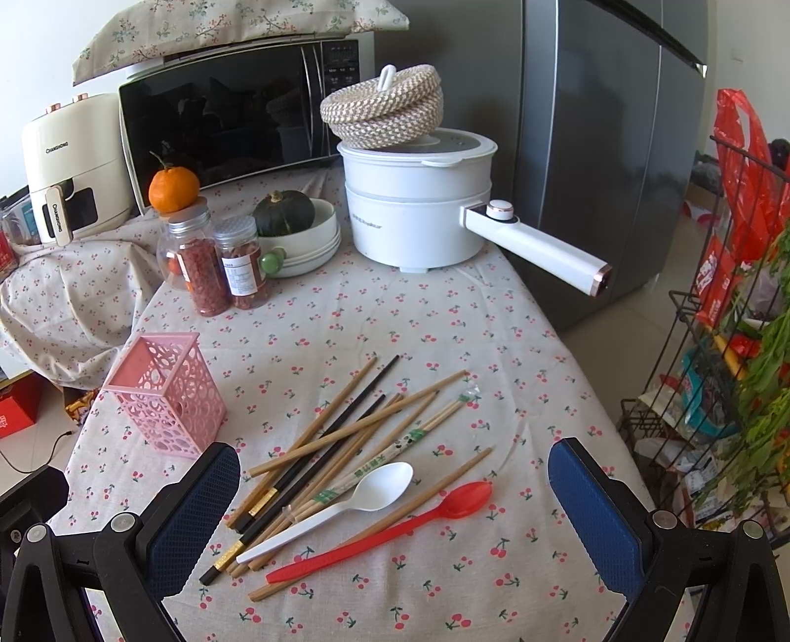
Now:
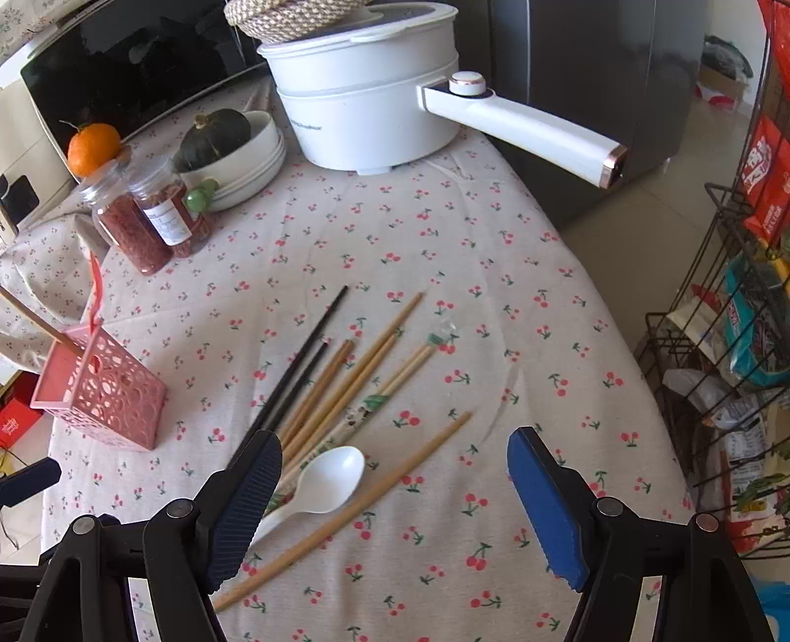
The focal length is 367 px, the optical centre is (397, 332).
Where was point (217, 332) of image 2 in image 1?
[278, 374]
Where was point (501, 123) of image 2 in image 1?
[522, 244]
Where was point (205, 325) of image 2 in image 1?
[267, 366]
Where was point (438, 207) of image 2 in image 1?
[465, 305]
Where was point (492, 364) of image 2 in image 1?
[506, 418]
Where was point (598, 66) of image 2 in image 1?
[597, 195]
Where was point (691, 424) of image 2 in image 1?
[658, 481]
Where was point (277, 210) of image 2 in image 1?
[331, 287]
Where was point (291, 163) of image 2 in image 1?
[342, 251]
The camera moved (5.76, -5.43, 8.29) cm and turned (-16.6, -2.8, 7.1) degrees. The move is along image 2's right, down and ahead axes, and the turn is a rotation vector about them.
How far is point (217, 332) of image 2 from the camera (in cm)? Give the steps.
In image 1: (278, 374)
Lens distortion: too large to triangulate
Estimated depth ~ 31.8 cm
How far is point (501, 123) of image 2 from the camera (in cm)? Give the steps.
In image 1: (522, 244)
Lens distortion: too large to triangulate
Estimated depth ~ 27.8 cm
